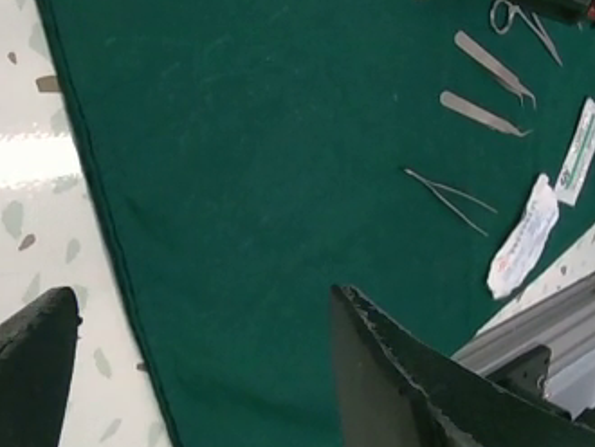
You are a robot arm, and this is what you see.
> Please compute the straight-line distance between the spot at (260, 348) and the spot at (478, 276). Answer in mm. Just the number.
241
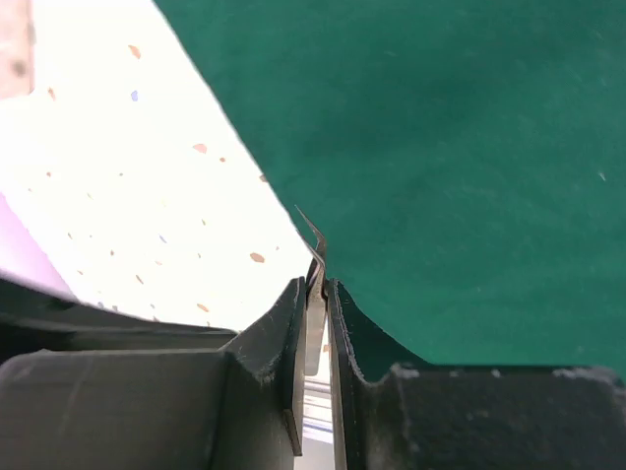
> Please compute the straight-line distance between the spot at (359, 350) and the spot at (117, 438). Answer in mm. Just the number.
56
